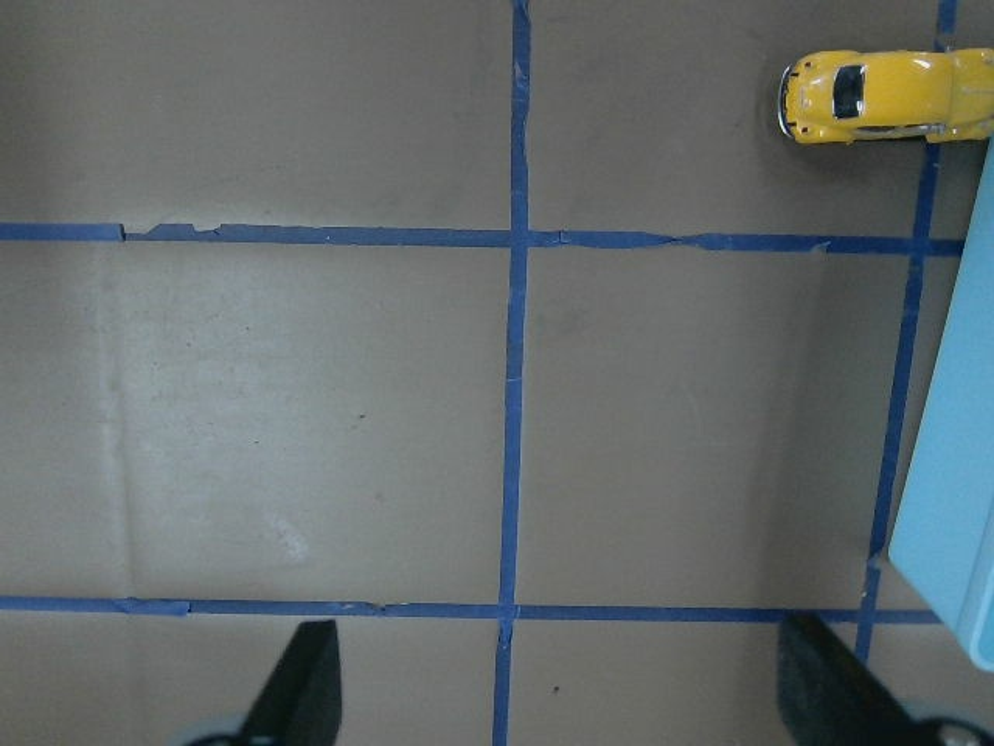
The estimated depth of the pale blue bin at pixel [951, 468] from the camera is forty-one centimetres.
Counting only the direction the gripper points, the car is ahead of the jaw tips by twenty-three centimetres.
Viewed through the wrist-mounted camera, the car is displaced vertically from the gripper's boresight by eighteen centimetres up.
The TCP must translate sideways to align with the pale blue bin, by twenty-four centimetres right.
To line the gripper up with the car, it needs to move eighteen centimetres right.
